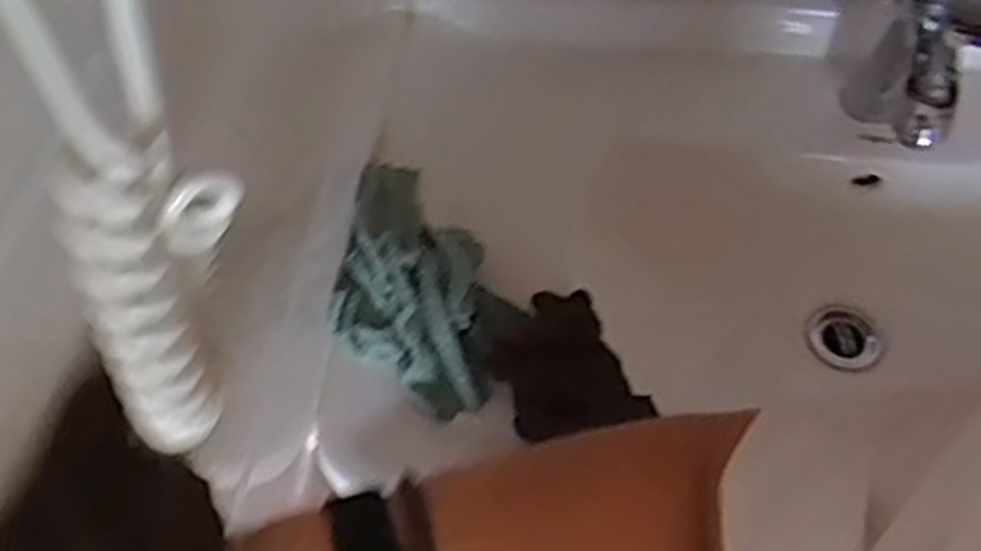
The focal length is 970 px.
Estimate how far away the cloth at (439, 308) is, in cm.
72.3
